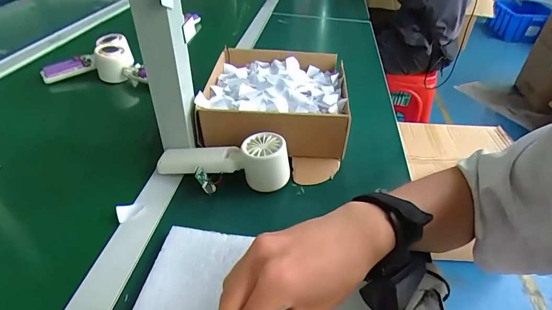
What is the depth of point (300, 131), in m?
0.48
